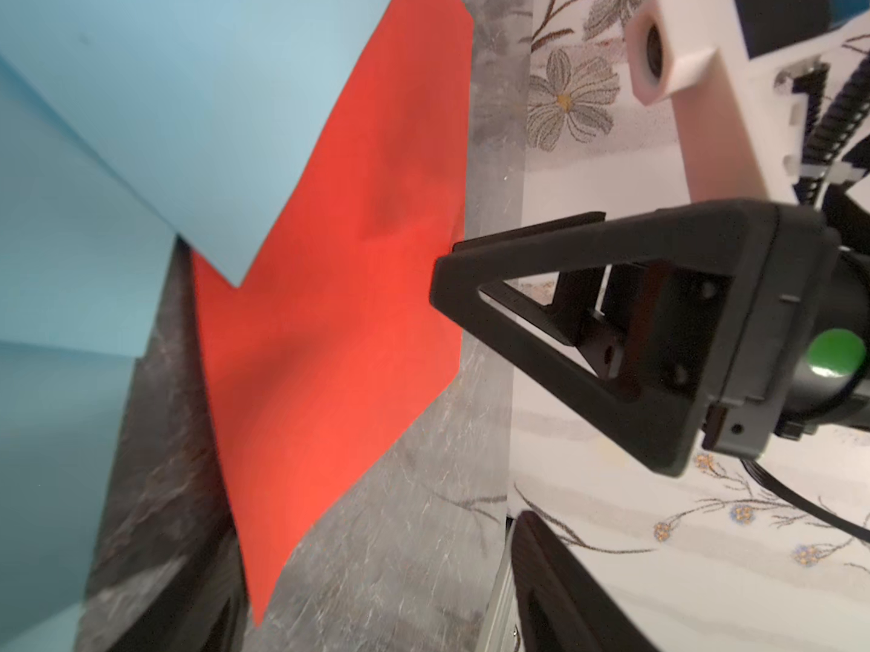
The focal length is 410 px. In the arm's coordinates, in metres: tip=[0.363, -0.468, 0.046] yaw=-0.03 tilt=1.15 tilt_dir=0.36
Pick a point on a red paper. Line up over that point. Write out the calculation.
Red paper: pixel (329, 346)
Where the gripper would land: (284, 502)
Error right in the image ~ 0.021 m
Error up in the image ~ 0.036 m
Image right, in the arm's axes = (cos(yaw), sin(yaw)) = (cos(-0.03), sin(-0.03)) = (1.000, -0.030)
Image up, in the arm's axes = (-sin(yaw), cos(yaw)) = (0.030, 1.000)
Move = error right * image right + error up * image up = 0.021 * (1.000, -0.030) + 0.036 * (0.030, 1.000) = (0.022, 0.035) m
New position = tip + move = (0.363, -0.468) + (0.022, 0.035) = (0.385, -0.433) m
Distance to move = sqrt(0.022**2 + 0.035**2) = 0.041 m
Lined up before the move (within 0.02 m)? 0.041 >= 0.02, so no
